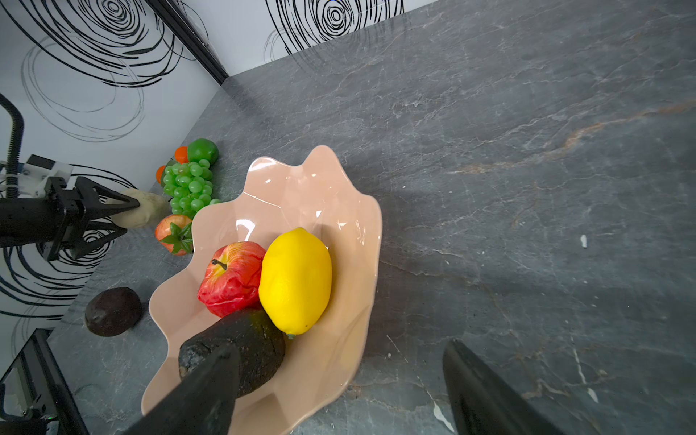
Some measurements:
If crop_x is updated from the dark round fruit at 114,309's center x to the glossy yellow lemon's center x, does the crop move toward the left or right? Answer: right
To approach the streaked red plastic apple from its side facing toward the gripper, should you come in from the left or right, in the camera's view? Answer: right
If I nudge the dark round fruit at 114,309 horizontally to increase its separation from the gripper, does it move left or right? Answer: left
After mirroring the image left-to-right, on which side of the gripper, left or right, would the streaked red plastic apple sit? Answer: right
